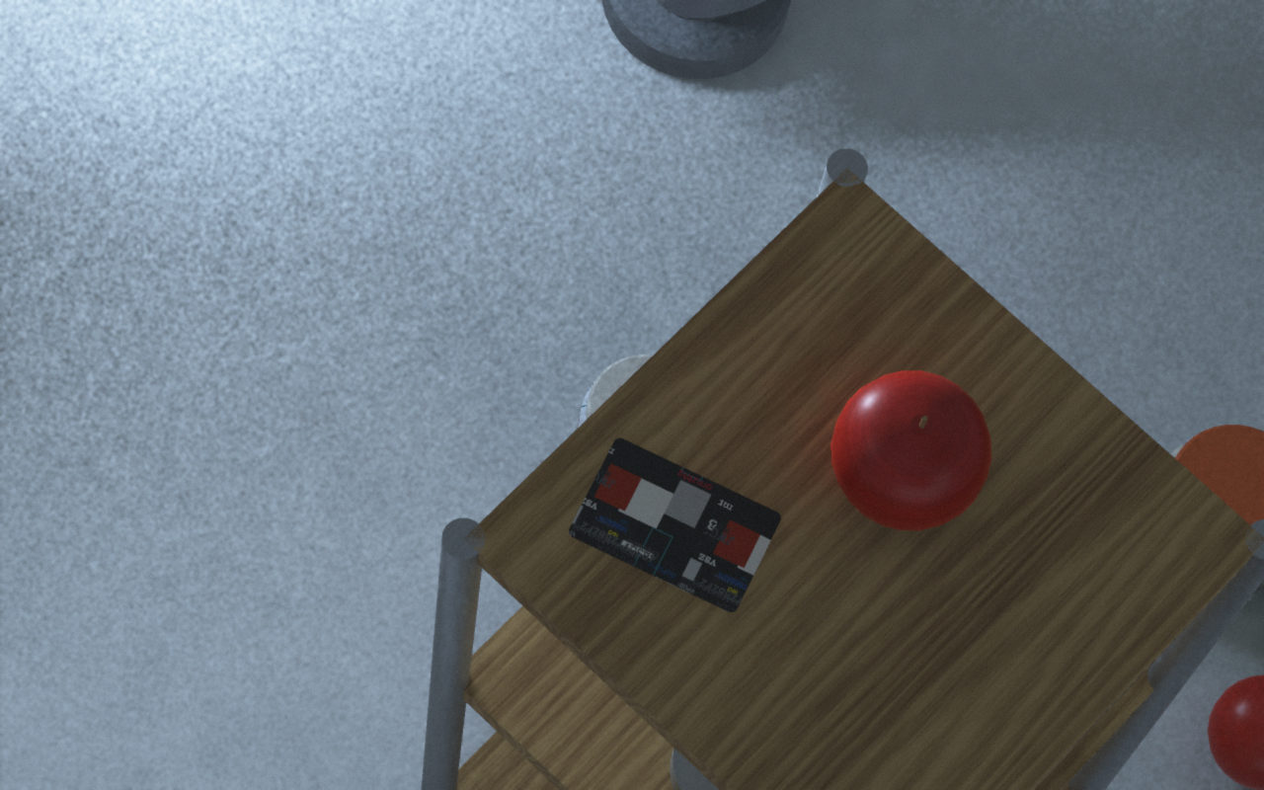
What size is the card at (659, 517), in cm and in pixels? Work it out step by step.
Physical size ≈ 8.5 cm
Edges: (592, 485), (758, 564)
Size in the image = √((758 - 592)² + (564 - 485)²) = 184 px
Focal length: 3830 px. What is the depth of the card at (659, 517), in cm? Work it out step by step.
Distance = focal length × physical size / size in the image = 3830 × 8.5 / 184 = 176.9 cm
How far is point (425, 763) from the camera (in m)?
2.13
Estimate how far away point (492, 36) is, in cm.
238.3
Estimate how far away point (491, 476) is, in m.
2.28
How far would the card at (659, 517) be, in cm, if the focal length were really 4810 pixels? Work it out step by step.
Distance = focal length × physical size / size in the image = 4810 × 8.5 / 184 = 222.2 cm
